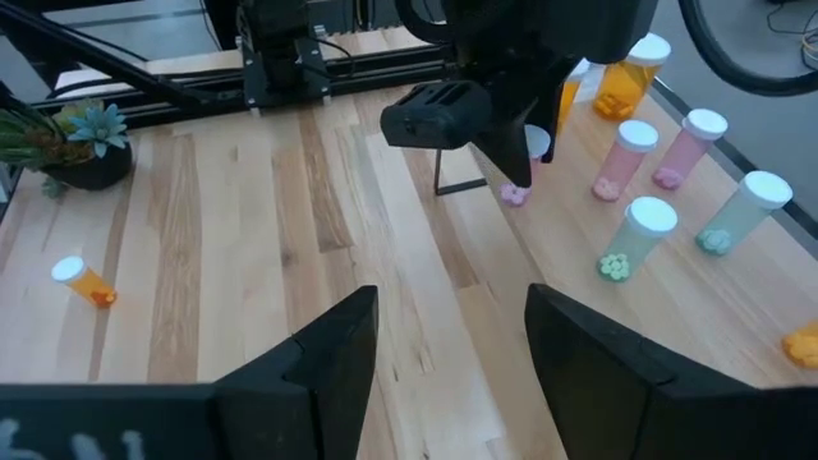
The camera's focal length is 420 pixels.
Q: If the small orange bottle @ column 72, row 274 were moved to the opposite side of the gripper, would it then be to the left of the gripper from the camera's view?
A: no
Q: Suppose someone insists the small orange bottle @ column 72, row 274 is not farther from the camera than the white cap @ column 768, row 191. Are they wrong or right?
A: wrong
Q: With only the camera's flash as light, would the small orange bottle @ column 72, row 274 receive less flash light than the white cap @ column 768, row 191?
A: yes
Q: To touch the white cap @ column 768, row 191 and then the small orange bottle @ column 72, row 274, should the gripper travel to the left or right?
A: left
Q: After a left-right flip of the picture, where would the white-capped pink bottle @ column 637, row 134 sit relative to the white cap @ column 768, row 191: right or left?
A: right
